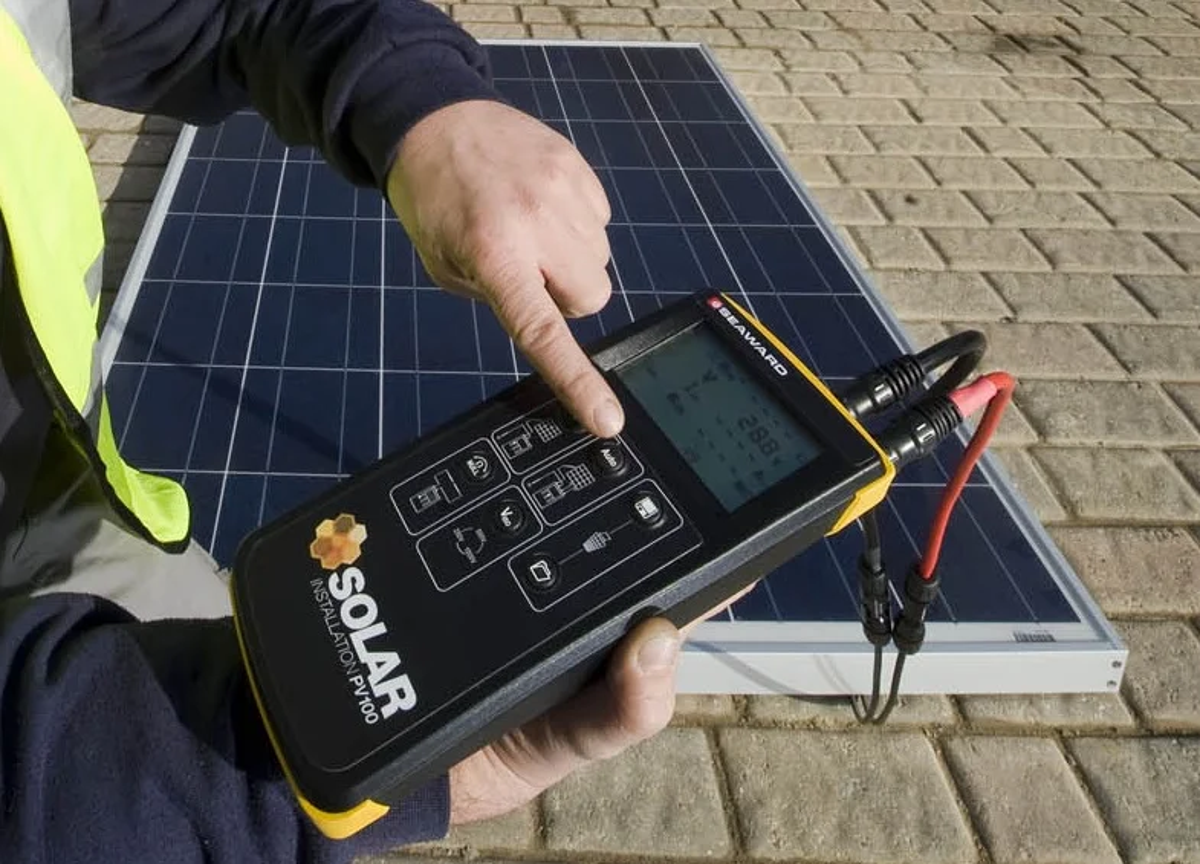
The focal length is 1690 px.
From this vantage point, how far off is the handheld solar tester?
599 mm.
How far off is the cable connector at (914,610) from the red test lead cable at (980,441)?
105 mm.
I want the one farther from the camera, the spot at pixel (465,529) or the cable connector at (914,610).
The cable connector at (914,610).
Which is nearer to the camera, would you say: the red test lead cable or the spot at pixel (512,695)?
The spot at pixel (512,695).
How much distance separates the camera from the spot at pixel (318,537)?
605 mm.
